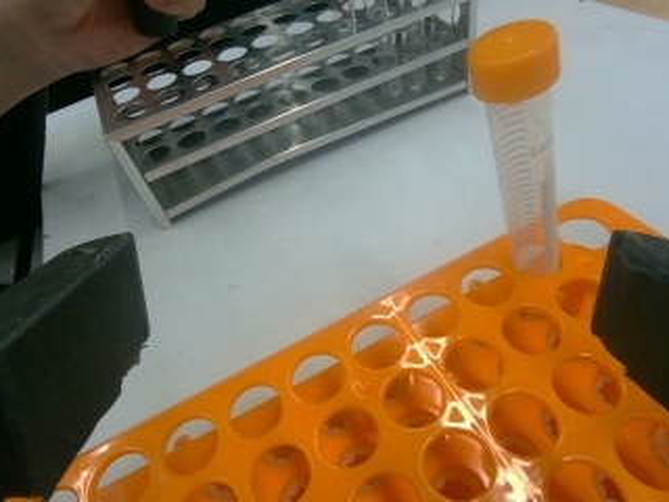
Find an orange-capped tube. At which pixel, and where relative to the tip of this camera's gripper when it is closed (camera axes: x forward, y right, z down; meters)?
[525,147], offset (0.011, 0.043, -0.037)

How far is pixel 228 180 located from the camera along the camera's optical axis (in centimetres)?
29.5

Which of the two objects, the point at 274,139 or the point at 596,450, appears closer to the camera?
the point at 596,450

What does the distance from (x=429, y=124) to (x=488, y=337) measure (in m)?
0.21

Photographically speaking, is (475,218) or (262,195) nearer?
(475,218)

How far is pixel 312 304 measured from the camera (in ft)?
0.76

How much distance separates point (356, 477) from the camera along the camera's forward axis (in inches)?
4.95

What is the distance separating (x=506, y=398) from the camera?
0.13 metres

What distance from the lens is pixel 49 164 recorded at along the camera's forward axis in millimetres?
385

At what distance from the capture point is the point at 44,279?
70mm

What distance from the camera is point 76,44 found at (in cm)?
26.2

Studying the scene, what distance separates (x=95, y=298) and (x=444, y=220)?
0.683 ft

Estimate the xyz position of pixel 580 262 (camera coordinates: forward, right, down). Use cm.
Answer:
(16.1, 8.8, 0.4)

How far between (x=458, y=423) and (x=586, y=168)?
0.20 meters

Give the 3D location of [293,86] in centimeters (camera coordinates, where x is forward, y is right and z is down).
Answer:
(30.1, -2.7, -10.9)

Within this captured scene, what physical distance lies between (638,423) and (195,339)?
0.19m

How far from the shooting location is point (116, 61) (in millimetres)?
284

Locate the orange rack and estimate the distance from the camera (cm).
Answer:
(437, 417), 13.4 cm

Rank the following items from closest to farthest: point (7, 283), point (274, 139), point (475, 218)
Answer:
point (475, 218) → point (274, 139) → point (7, 283)
